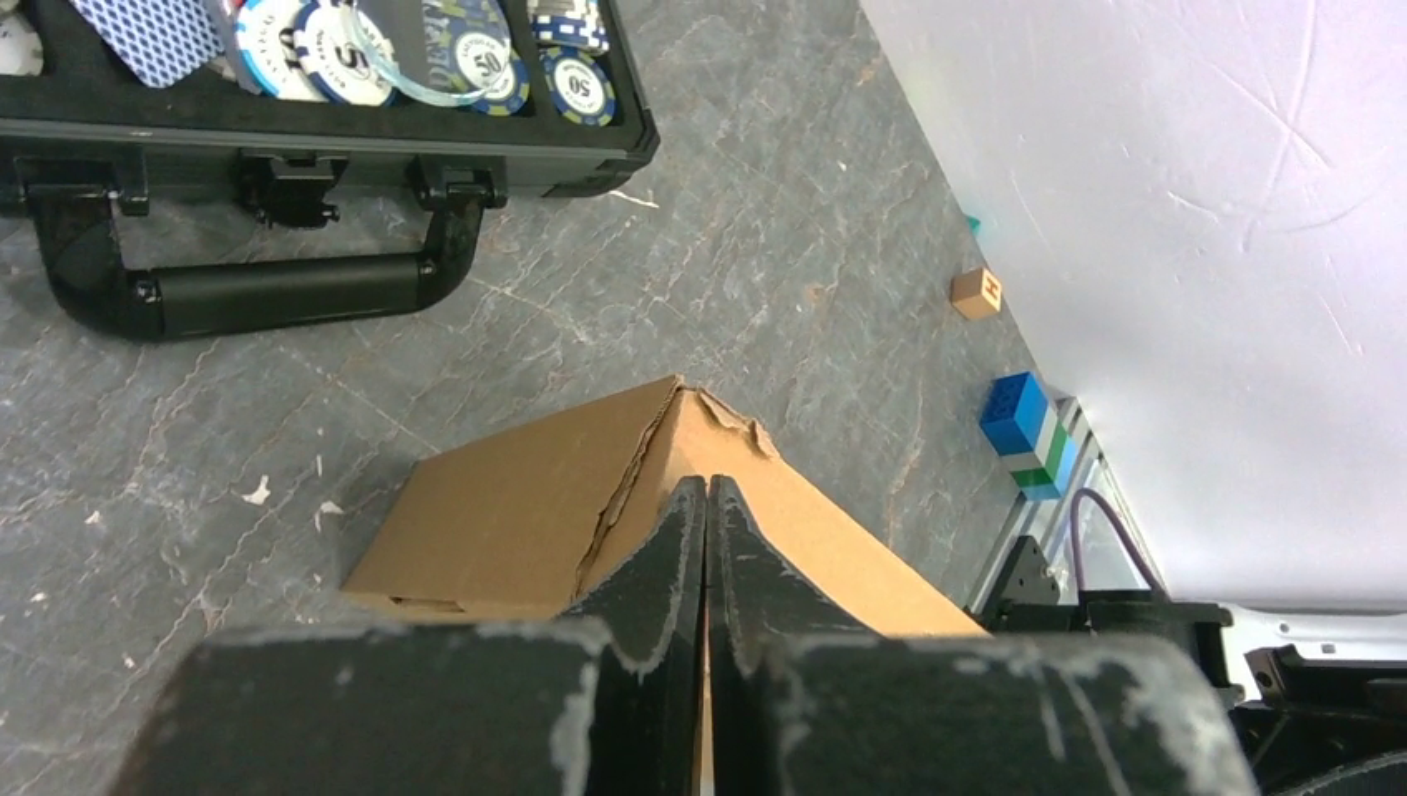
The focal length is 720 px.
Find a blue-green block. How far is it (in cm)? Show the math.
Pixel: (1012, 413)
Edges: (1000, 455), (1028, 372)
Size in the image = √((1028 - 1000)² + (455 - 372)²) = 88 px
Actual size ≈ 7.7 cm
Distance from the camera = focal length · actual size / size in the image = 720 · 7.7 / 88 = 63.0 cm
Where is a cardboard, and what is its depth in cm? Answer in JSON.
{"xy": [530, 506], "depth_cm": 19.1}
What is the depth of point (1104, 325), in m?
0.697
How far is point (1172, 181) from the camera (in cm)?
59.8
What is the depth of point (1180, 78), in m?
0.557
